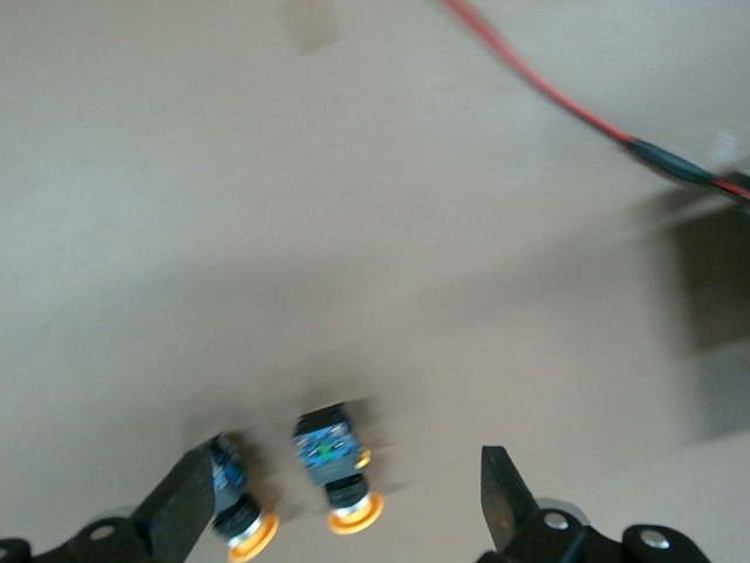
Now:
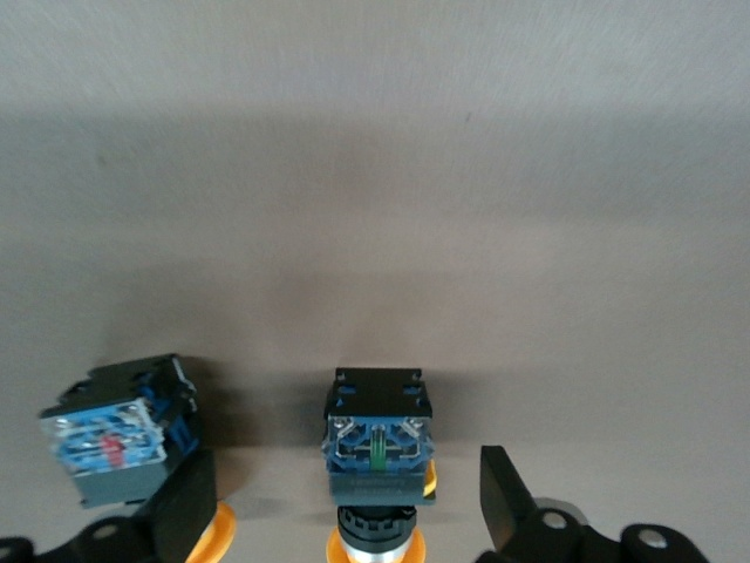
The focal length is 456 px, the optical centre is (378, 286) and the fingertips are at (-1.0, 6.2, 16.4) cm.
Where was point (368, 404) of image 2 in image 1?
[312, 425]
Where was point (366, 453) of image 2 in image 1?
[318, 452]
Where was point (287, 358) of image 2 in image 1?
[276, 417]
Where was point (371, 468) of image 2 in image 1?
[324, 459]
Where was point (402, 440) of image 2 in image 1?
[335, 439]
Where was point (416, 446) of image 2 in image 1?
[343, 439]
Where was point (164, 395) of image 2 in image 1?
[219, 454]
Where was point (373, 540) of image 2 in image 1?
[344, 499]
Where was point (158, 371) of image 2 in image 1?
[214, 442]
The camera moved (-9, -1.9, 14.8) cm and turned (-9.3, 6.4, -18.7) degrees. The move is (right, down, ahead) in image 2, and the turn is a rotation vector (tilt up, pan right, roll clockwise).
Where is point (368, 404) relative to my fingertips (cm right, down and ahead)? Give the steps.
Match in image 1: (312, 425)
Lens distortion: small
With the camera's turn undone = (312, 425) rotated by (9.3, -6.4, 18.7) degrees = (233, 315)
Parallax in x = 233 - 368 = -135 px
Pixels from centre = 233 - 378 = -145 px
Depth = (focal length * move right - pixels from centre * move ahead) / parallax = (456 * (-9) - (-145) * 14.8) / (-135) = (-4104 - (-2146)) / (-135) = -1958 / (-135) = 14.5 cm
Right of the camera = (x - centre x) * depth / focal length = (368 - 378) * 14.5 / 456 = -0.3 cm
Down from the camera = (y - centre y) * depth / focal length = (404 - 286) * 14.5 / 456 = 3.8 cm
Offset = (right, down, depth) - fingertips = (-0.3, 3.8, 14.5) - (-1.0, 6.2, 16.4) = (0.7, -2.4, -1.9) cm
Between the fingers? no
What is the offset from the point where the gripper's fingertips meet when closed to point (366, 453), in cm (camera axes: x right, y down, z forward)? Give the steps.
Match in image 1: (318, 452)
Lens distortion: small
With the camera's turn undone = (318, 452) rotated by (9.3, -6.4, 18.7) degrees = (231, 341)
Parallax in x = 231 - 366 = -135 px
Pixels from centre = 231 - 378 = -147 px
Depth = (focal length * move right - pixels from centre * move ahead) / parallax = (456 * (-9) - (-147) * 14.8) / (-135) = (-4104 - (-2175.6)) / (-135) = -1928.4 / (-135) = 14.3 cm
Right of the camera = (x - centre x) * depth / focal length = (366 - 378) * 14.3 / 456 = -0.4 cm
Down from the camera = (y - centre y) * depth / focal length = (453 - 286) * 14.3 / 456 = 5.2 cm
Offset = (right, down, depth) - fingertips = (-0.4, 5.2, 14.3) - (-1.0, 6.2, 16.4) = (0.6, -1.0, -2.1) cm
Between the fingers? maybe
